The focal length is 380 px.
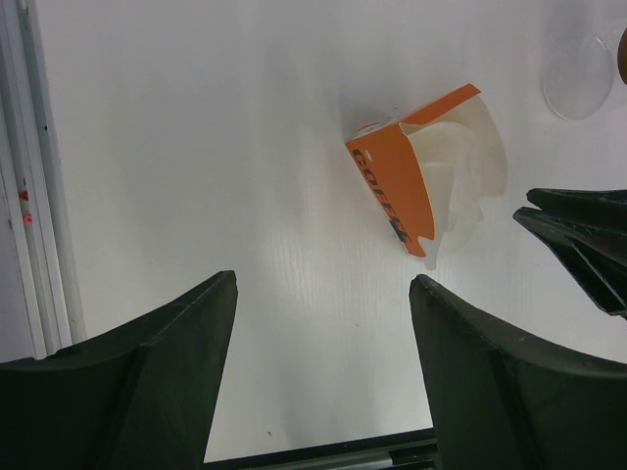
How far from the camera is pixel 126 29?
31.3 cm

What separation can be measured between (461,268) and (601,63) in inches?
9.90

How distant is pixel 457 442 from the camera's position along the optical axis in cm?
9.7

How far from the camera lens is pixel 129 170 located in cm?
33.0

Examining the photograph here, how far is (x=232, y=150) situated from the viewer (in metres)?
0.341

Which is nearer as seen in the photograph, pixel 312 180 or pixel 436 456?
pixel 312 180

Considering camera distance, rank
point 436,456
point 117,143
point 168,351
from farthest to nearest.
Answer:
point 436,456 > point 117,143 > point 168,351

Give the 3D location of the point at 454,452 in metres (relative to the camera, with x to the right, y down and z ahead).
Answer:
(0.035, 0.057, 0.099)

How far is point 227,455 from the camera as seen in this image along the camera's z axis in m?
0.385

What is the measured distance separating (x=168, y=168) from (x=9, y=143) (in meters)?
0.140

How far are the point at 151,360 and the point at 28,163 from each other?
34.7 cm

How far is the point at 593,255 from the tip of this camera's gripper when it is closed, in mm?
167

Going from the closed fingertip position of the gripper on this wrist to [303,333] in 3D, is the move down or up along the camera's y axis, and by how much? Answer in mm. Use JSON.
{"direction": "down", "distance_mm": 77}

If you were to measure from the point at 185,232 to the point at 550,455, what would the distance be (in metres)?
0.327

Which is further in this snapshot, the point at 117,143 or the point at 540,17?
the point at 540,17

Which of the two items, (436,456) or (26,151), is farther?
(436,456)

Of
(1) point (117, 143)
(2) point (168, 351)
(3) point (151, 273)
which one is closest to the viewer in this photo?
(2) point (168, 351)

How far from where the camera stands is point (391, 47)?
1.145 ft

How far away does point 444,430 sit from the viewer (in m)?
0.107

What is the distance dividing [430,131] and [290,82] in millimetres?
158

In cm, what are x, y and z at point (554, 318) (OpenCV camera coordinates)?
(26.4, 9.3, 42.3)

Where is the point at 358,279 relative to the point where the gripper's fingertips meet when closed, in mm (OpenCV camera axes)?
(38, 24, 229)

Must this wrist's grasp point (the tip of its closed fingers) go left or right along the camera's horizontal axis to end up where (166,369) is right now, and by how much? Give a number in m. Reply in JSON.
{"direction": "left", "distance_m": 0.035}

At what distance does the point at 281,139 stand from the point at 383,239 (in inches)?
5.36

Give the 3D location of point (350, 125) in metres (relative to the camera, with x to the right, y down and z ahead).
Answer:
(0.029, -0.102, 0.354)

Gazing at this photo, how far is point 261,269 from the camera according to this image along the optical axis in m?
0.361

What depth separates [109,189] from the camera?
0.330 metres
